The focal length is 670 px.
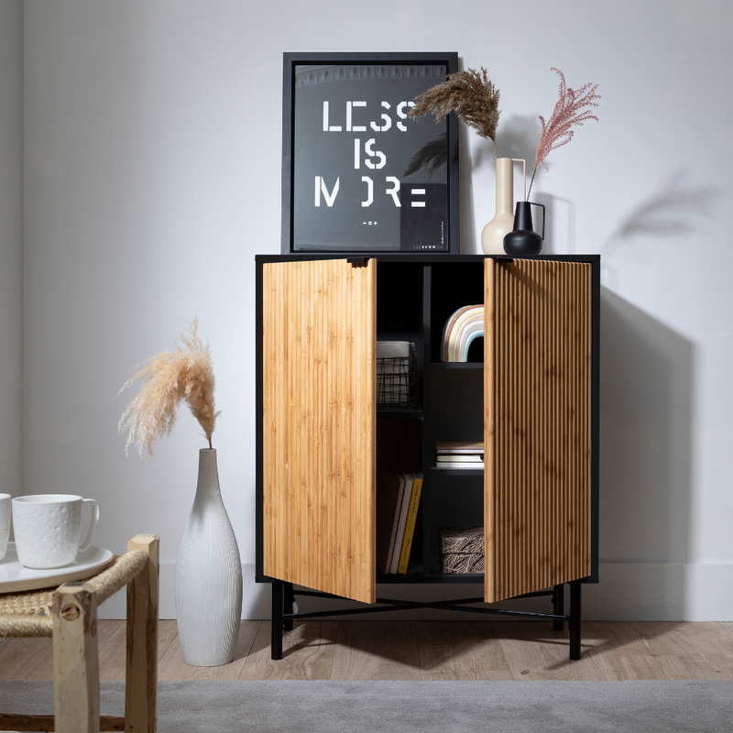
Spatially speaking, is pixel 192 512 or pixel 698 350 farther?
pixel 698 350

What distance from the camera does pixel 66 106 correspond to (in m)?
2.41

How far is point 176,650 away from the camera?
2133mm

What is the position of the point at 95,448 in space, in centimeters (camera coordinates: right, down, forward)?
(-99, 30, 244)

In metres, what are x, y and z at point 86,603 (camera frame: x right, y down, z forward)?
(-0.37, 0.31, 0.88)

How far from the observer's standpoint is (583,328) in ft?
6.63

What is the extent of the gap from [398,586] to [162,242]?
1507mm

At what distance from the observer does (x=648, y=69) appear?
2412mm

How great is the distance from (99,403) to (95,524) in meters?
1.36

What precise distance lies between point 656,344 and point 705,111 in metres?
0.86

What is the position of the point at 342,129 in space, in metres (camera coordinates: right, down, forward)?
(-0.09, -0.84, 2.37)

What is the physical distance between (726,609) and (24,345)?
2.70 m

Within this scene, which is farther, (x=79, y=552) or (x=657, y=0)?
(x=657, y=0)

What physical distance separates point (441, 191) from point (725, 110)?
3.52 feet

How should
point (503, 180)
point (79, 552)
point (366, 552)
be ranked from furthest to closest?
point (503, 180), point (366, 552), point (79, 552)

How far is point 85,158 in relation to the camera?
242 cm

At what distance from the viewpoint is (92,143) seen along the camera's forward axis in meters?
2.42

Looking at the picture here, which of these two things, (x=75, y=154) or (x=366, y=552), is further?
(x=75, y=154)

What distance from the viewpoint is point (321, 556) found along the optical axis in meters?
1.93

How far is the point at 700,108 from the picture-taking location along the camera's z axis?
2.41 metres

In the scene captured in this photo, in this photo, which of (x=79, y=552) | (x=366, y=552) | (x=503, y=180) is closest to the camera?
(x=79, y=552)

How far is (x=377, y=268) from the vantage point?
2096 millimetres

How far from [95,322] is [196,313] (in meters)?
0.37
